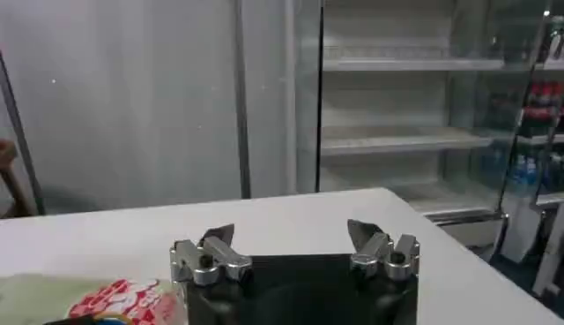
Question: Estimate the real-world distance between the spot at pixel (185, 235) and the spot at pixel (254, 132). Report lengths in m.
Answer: 1.400 m

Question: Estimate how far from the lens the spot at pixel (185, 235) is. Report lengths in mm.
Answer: 523 mm

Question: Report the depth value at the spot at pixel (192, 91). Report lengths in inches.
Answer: 68.7 in

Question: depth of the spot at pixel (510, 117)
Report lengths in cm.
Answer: 135.4 cm

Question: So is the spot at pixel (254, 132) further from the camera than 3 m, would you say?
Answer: No

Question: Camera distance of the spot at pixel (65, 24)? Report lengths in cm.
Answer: 153.8 cm

